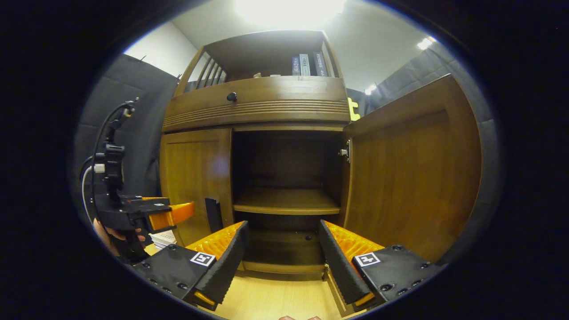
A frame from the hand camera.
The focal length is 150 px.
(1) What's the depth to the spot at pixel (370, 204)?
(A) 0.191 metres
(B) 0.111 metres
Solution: A
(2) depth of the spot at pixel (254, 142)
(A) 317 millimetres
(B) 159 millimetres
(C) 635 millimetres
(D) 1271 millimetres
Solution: C
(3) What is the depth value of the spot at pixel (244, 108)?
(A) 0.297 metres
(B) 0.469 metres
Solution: A
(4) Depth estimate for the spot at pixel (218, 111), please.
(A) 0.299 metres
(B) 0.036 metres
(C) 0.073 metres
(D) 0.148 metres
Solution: A
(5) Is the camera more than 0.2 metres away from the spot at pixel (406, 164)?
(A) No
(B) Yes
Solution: A
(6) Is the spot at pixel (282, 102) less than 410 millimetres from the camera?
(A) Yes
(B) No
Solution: A
